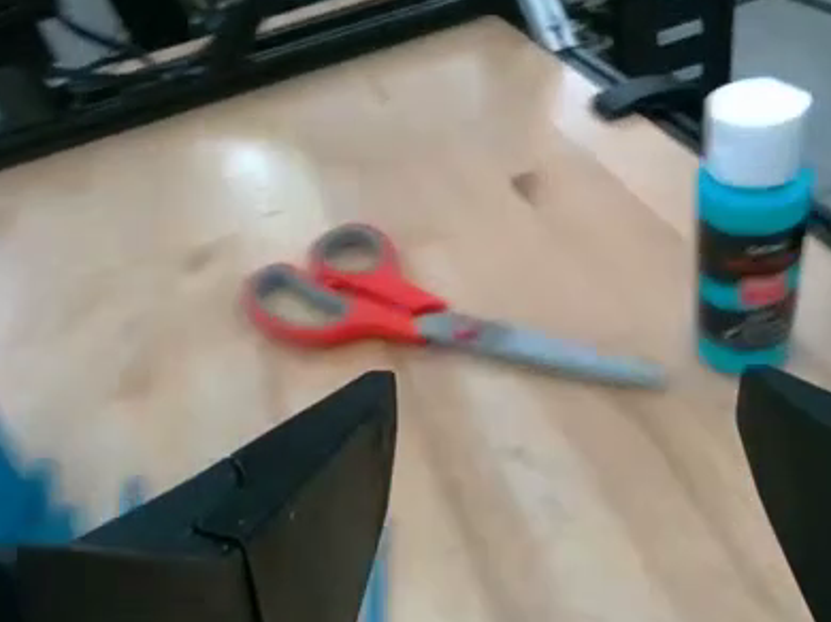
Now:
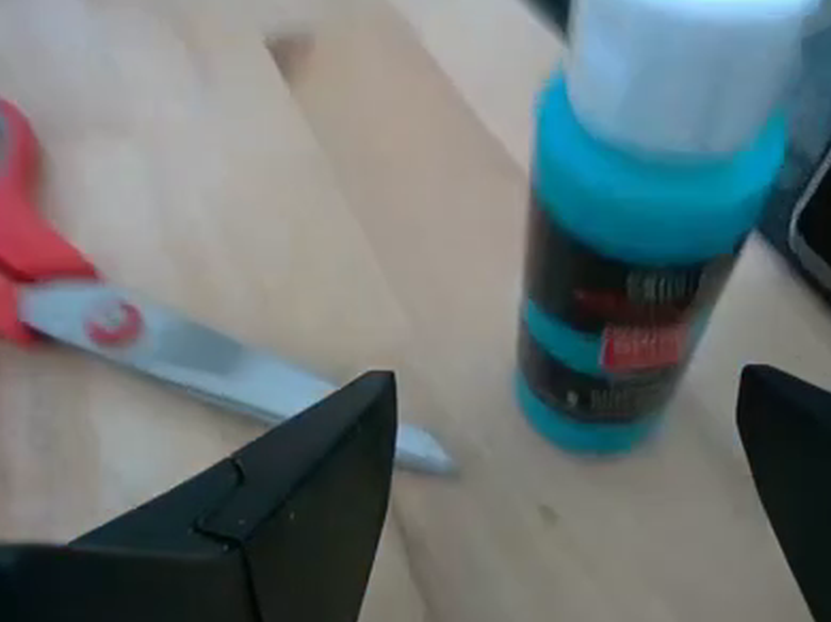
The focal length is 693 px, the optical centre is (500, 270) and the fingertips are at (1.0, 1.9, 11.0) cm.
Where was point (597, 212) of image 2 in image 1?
[728, 215]
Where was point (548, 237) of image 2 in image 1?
[706, 234]
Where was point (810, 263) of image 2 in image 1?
out of view
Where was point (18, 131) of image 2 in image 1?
[385, 241]
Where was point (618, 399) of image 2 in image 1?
[757, 333]
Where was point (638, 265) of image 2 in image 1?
[751, 239]
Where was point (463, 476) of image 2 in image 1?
[672, 390]
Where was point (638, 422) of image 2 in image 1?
[771, 348]
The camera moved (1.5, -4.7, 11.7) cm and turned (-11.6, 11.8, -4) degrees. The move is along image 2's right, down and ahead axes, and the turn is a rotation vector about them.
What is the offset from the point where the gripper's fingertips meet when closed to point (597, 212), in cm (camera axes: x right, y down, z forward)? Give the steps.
Match in image 1: (728, 215)
Lens distortion: small
Without the rotation = (728, 215) rotated by (11.6, -11.8, 4) degrees = (591, 86)
Parallax in y = 86 − 212 = -126 px
Pixels from centre = 86 − 270 = -184 px
Depth = (focal length × move down − pixels from centre × move ahead) ÷ parallax = (693 × (-4.7) − (-184) × 11.7) ÷ (-126) = (-3257.1 − (-2152.8)) ÷ (-126) = -1104.3 ÷ (-126) = 8.8 cm
Right of the camera = (x − centre x) × depth ÷ focal length = (597 − 500) × 8.8 ÷ 693 = 1.2 cm
Down from the camera = (y − centre y) × depth ÷ focal length = (212 − 270) × 8.8 ÷ 693 = -0.7 cm
Offset = (right, down, depth) − fingertips = (1.2, -0.7, 8.8) − (1.0, 1.9, 11.0) = (0.2, -2.6, -2.2) cm
Between the fingers? no
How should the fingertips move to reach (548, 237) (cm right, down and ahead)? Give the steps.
Match in image 1: (706, 234)
Lens distortion: small
Without the rotation = (706, 234) rotated by (11.6, -11.8, 4) degrees = (568, 103)
Parallax in y = 103 − 237 = -134 px
Pixels from centre = 103 − 270 = -167 px
Depth = (focal length × move down − pixels from centre × move ahead) ÷ parallax = (693 × (-4.7) − (-167) × 11.7) ÷ (-134) = (-3257.1 − (-1953.9)) ÷ (-134) = -1303.2 ÷ (-134) = 9.7 cm
Right of the camera = (x − centre x) × depth ÷ focal length = (548 − 500) × 9.7 ÷ 693 = 0.7 cm
Down from the camera = (y − centre y) × depth ÷ focal length = (237 − 270) × 9.7 ÷ 693 = -0.5 cm
Offset = (right, down, depth) − fingertips = (0.7, -0.5, 9.7) − (1.0, 1.9, 11.0) = (-0.3, -2.4, -1.3) cm
Between the fingers? no
